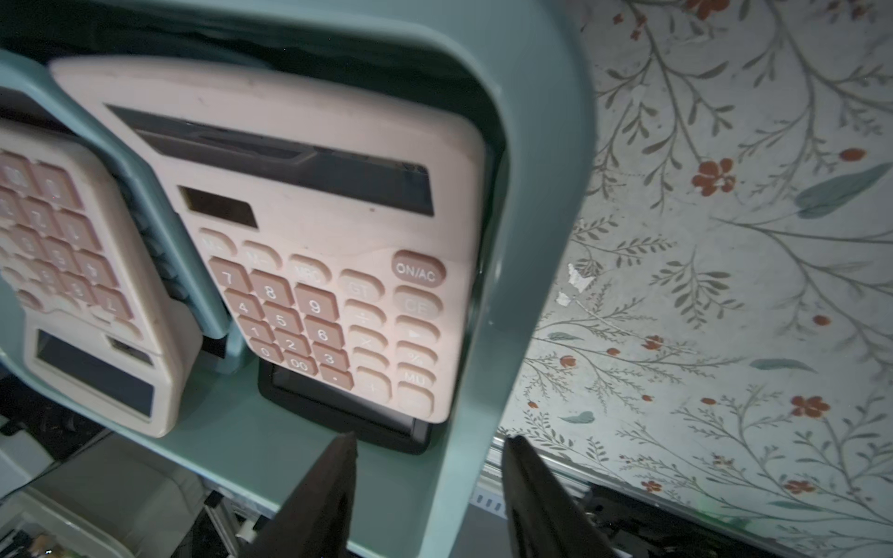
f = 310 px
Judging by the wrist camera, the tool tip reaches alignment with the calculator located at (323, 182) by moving up.
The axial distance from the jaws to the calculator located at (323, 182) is 2.6 cm.
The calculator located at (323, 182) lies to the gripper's left.
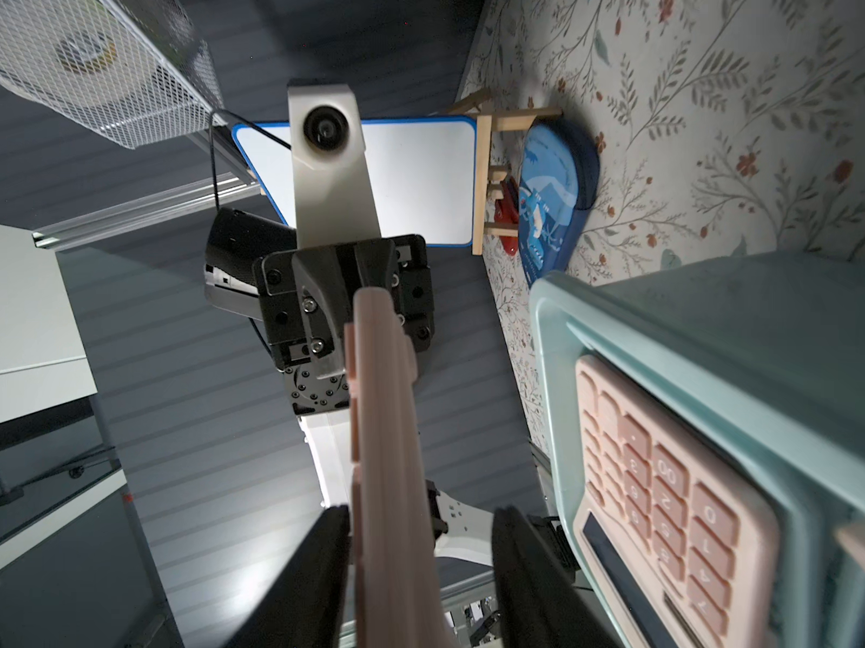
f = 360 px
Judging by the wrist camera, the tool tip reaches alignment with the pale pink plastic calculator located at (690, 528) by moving down.
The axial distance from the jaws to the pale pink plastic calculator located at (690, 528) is 4.0 cm.
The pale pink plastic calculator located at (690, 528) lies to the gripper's right.
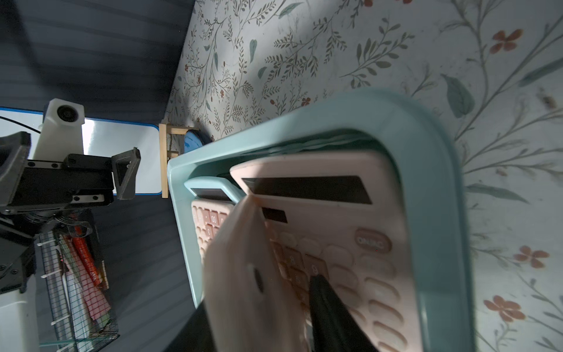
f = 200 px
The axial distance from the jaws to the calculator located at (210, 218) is 11.6 cm.
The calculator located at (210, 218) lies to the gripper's left.
